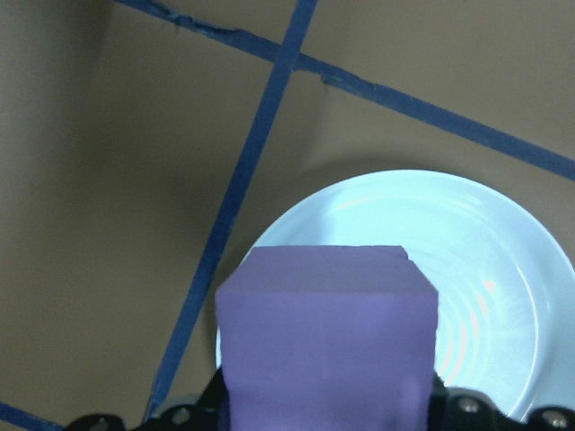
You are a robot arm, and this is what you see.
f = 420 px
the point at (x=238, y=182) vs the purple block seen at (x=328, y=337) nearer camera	the purple block seen at (x=328, y=337)
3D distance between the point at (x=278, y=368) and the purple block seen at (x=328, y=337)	18 millimetres
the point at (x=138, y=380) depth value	242 millimetres
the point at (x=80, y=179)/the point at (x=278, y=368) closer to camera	the point at (x=278, y=368)
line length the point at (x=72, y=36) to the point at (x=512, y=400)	324 millimetres
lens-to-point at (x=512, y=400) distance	242 millimetres
